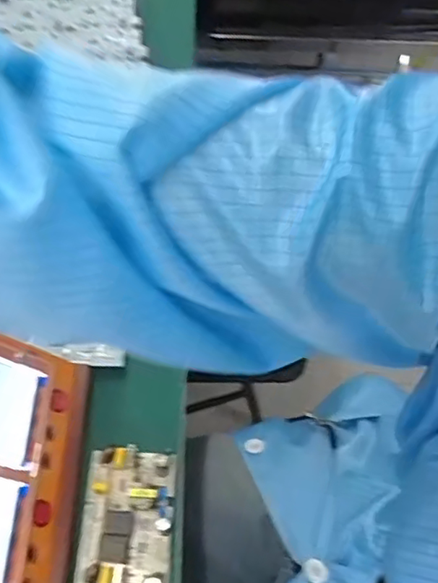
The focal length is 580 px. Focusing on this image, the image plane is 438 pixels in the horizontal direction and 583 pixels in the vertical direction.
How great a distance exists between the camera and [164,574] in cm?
40.4

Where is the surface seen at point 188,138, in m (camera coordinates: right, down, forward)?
(-0.011, -0.053, 0.196)

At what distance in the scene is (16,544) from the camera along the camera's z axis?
37.4 centimetres

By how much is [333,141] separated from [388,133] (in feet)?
0.06

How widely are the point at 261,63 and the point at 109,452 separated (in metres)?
1.32

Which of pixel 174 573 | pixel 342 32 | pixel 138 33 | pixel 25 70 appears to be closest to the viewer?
pixel 25 70

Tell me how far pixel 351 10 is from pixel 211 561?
0.97m

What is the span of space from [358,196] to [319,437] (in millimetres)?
447

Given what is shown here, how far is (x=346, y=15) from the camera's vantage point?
108.7 cm

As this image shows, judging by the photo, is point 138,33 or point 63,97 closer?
point 63,97

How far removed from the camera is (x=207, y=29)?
3.662 ft

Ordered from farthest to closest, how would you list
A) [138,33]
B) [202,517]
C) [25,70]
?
[138,33], [202,517], [25,70]

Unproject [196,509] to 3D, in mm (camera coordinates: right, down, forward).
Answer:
(-22, 206, 557)

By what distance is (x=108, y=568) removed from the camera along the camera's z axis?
0.40 metres

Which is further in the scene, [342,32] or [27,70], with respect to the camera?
[342,32]

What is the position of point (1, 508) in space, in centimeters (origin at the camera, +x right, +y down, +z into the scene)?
(-15.4, 15.3, 40.9)

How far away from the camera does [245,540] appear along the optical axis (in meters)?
0.55

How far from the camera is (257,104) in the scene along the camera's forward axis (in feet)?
0.67

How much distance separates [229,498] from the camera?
561 mm

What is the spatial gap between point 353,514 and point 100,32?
58.7 cm

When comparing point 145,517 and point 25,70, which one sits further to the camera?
point 145,517

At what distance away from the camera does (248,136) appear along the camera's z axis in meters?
0.20
